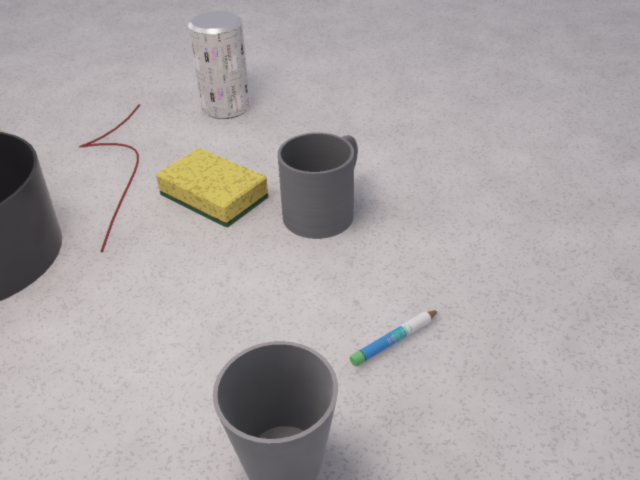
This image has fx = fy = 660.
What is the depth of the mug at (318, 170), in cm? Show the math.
True size: about 11.0 cm
Endpoints: (318, 132), (318, 238)
Apparent size = 238 - 132 = 106 px
Depth = focal length * true size / apparent size = 660 * 11.0 / 106 = 68.5 cm
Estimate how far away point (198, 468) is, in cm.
48.0
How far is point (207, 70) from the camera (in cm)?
82.6
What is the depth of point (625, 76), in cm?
93.4
